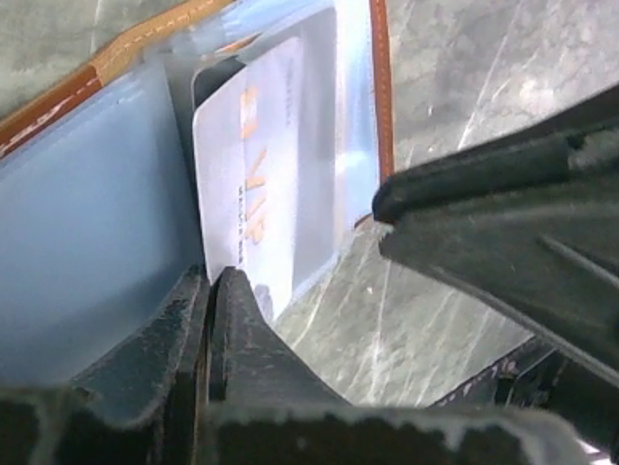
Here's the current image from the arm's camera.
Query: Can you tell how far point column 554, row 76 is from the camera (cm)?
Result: around 33.6 centimeters
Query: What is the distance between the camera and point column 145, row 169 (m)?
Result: around 0.131 meters
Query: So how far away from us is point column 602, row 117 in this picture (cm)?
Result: around 15.9 centimeters
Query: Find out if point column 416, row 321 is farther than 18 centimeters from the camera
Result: yes
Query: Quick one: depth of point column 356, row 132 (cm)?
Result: around 19.8 centimeters
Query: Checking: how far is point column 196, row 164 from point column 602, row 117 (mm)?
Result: around 100 millimeters
